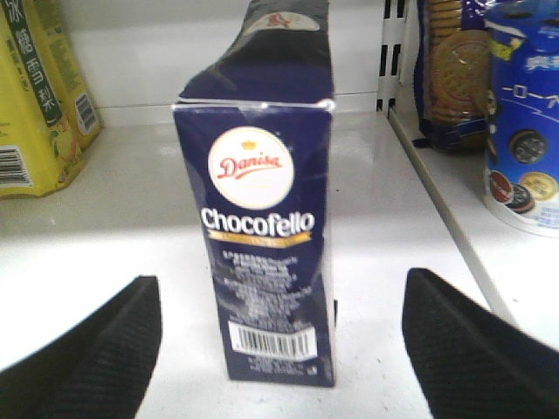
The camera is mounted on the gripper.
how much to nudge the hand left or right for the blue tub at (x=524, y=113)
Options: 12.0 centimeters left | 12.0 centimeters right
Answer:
12.0 centimeters right
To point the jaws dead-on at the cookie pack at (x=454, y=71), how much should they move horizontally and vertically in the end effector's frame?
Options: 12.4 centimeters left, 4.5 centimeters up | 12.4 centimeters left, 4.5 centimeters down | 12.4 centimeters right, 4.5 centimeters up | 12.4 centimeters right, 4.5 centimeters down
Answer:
12.4 centimeters right, 4.5 centimeters up
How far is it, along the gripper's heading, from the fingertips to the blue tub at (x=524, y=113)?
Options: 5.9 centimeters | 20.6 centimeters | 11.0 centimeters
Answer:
11.0 centimeters
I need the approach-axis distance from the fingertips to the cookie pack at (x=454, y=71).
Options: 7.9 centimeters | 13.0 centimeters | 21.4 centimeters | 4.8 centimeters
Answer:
21.4 centimeters
